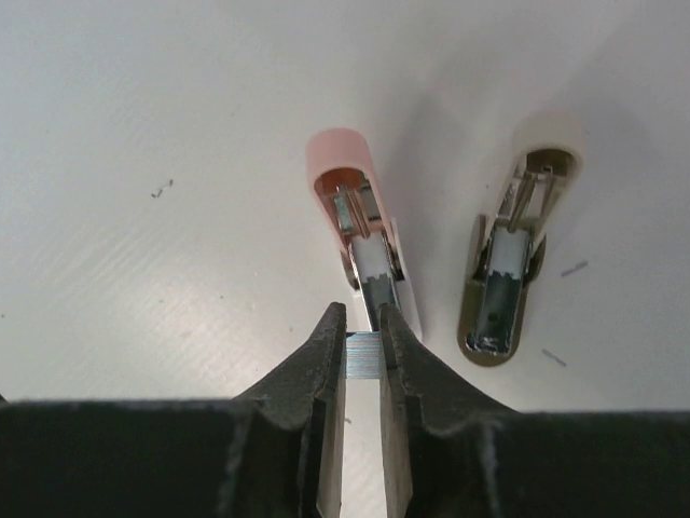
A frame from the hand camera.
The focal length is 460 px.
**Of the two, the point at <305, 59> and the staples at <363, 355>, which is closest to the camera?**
The staples at <363, 355>.

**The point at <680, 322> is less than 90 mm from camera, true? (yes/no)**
No.

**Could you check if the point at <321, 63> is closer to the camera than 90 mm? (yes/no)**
No.

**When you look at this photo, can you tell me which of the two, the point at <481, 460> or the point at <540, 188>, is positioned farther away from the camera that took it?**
The point at <540, 188>.

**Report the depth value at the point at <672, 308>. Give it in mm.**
196 mm.

